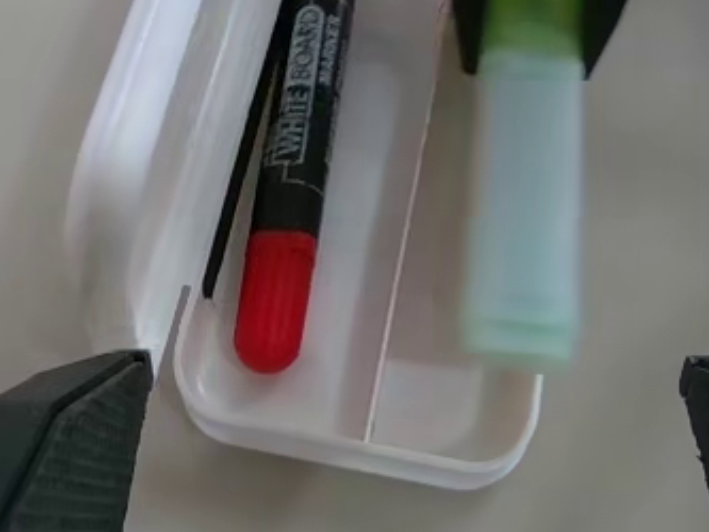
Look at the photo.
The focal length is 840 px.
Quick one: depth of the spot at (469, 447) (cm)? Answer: 19.9 cm
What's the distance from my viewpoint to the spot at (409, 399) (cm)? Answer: 20.5 cm
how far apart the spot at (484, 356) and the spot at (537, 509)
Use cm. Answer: 3.8 cm
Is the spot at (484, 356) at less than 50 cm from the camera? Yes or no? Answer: yes
